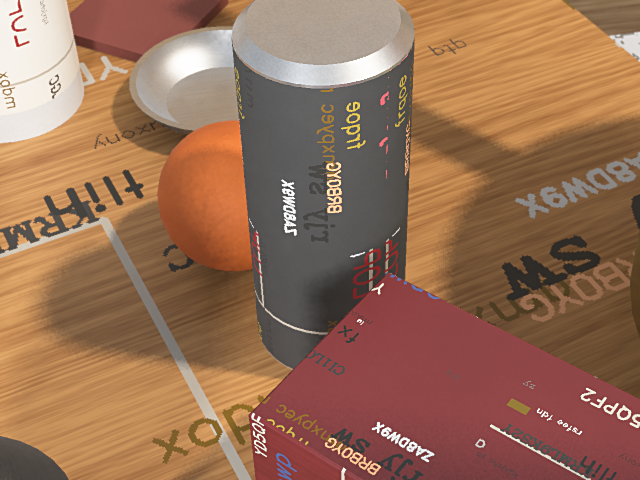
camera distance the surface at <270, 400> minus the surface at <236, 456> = -83 mm
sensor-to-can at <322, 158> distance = 336 mm
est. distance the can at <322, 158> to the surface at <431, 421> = 84 mm
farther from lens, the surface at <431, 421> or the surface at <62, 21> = The surface at <62, 21>
